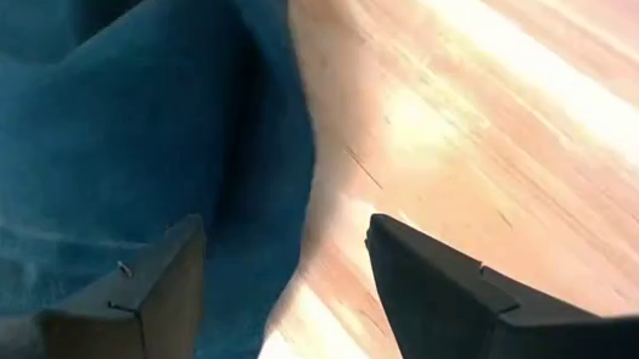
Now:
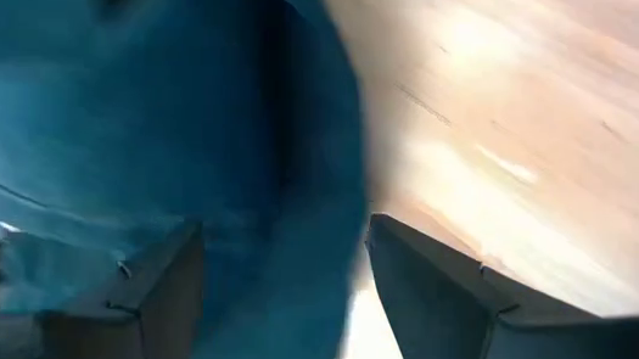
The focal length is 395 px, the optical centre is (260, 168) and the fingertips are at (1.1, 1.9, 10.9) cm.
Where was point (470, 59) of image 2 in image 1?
[407, 134]
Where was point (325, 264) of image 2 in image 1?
[247, 305]
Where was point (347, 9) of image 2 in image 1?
[314, 66]
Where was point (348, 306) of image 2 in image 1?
[259, 344]
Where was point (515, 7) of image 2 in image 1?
[448, 99]
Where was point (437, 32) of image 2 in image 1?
[385, 104]
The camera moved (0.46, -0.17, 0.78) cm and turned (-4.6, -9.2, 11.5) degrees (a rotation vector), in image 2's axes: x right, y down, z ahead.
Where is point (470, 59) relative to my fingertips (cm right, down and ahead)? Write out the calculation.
In image 1: (407, 134)
Lens distortion: small
With the camera's turn undone = (407, 134) rotated by (4.6, 9.2, -11.5) degrees = (472, 60)
Disparity in x = 472 - 470 = 2 px, too small to triangulate
Estimated depth ≈ 13.6 cm
Right of the camera = (x - centre x) × depth / focal length = (470 - 260) × 13.6 / 395 = 7.2 cm
Down from the camera = (y - centre y) × depth / focal length = (59 - 168) × 13.6 / 395 = -3.8 cm
From the fingertips = (right, down, depth) - fingertips = (7.2, -3.8, 13.6) - (1.1, 1.9, 10.9) = (6.1, -5.7, 2.7) cm
Between the fingers? no
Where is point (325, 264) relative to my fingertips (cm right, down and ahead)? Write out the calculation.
In image 1: (247, 305)
Lens distortion: small
With the camera's turn undone = (247, 305) rotated by (4.6, 9.2, -11.5) degrees = (334, 266)
Disparity in x = 334 - 325 = 9 px, too small to triangulate
Estimated depth ≈ 18.5 cm
Right of the camera = (x - centre x) × depth / focal length = (325 - 260) × 18.5 / 395 = 3.0 cm
Down from the camera = (y - centre y) × depth / focal length = (264 - 168) × 18.5 / 395 = 4.5 cm
From the fingertips = (right, down, depth) - fingertips = (3.0, 4.5, 18.5) - (1.1, 1.9, 10.9) = (1.9, 2.6, 7.6) cm
Between the fingers? no
